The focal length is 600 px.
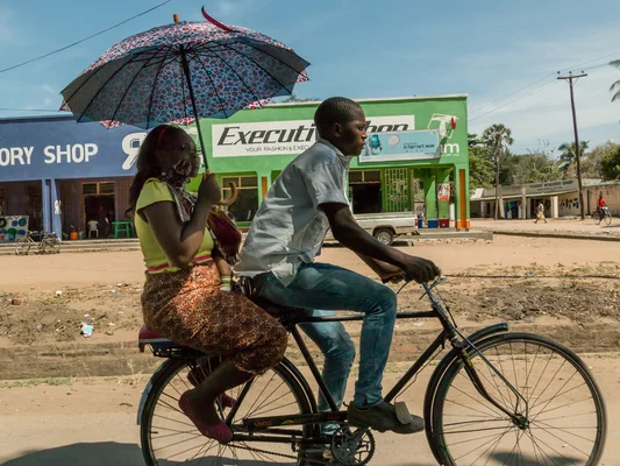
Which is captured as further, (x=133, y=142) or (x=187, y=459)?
(x=133, y=142)

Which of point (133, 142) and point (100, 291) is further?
point (133, 142)

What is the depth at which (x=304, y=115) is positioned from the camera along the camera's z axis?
25051 millimetres

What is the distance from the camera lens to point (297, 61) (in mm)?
3587

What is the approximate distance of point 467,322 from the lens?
19.9ft

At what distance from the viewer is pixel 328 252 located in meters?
19.0

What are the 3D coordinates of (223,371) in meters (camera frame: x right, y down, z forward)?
(-0.37, 0.60, 2.62)

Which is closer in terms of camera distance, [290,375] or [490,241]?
[290,375]

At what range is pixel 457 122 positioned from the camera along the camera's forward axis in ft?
81.2

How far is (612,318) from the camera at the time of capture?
19.3 ft

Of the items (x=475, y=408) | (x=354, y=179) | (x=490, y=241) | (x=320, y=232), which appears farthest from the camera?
(x=354, y=179)

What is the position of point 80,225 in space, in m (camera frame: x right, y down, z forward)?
(-10.52, -0.35, 27.88)

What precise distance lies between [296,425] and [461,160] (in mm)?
23213

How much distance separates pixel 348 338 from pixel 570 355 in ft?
3.33

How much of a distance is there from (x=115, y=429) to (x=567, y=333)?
4033 mm

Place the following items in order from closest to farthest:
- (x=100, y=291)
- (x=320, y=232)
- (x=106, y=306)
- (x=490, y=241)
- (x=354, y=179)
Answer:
(x=320, y=232)
(x=106, y=306)
(x=100, y=291)
(x=490, y=241)
(x=354, y=179)

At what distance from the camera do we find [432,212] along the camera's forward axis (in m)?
26.1

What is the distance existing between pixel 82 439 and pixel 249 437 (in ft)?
4.91

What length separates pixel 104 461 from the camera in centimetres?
338

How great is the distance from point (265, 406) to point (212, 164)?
23007mm

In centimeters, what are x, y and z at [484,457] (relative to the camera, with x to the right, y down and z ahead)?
(90, 116, 313)

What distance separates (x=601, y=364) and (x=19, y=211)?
2785 centimetres

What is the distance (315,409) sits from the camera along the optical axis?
2.79 meters
